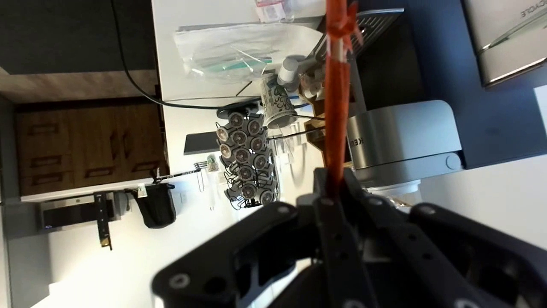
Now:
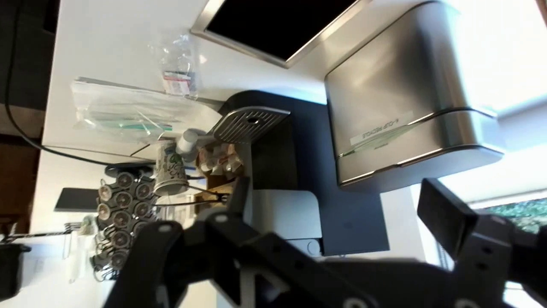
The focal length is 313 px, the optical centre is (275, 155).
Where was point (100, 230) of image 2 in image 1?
[226, 167]
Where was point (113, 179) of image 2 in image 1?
[226, 121]
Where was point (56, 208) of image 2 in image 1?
[185, 152]
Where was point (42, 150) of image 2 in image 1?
[163, 105]
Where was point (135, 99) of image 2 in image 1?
[232, 37]
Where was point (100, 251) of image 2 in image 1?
[230, 185]
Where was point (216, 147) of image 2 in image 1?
[316, 70]
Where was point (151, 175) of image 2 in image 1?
[257, 111]
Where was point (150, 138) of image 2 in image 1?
[253, 75]
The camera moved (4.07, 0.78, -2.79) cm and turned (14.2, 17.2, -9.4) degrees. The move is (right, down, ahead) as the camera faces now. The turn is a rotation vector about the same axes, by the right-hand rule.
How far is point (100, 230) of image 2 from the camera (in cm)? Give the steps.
Match in image 1: (226, 167)
Lens distortion: small
With the camera's turn undone = (226, 167) rotated by (-14.2, -17.2, 9.4) degrees = (109, 235)
Shift in x = 109 - 100 = 9 px, too small to triangulate
Estimated depth: about 92.4 cm
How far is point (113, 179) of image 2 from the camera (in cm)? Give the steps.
Match in image 1: (226, 121)
Lens distortion: small
With the camera's turn undone = (226, 121) rotated by (-14.2, -17.2, 9.4) degrees = (122, 183)
Shift in x = 122 - 113 = 9 px, too small to triangulate
Estimated depth: about 105.6 cm
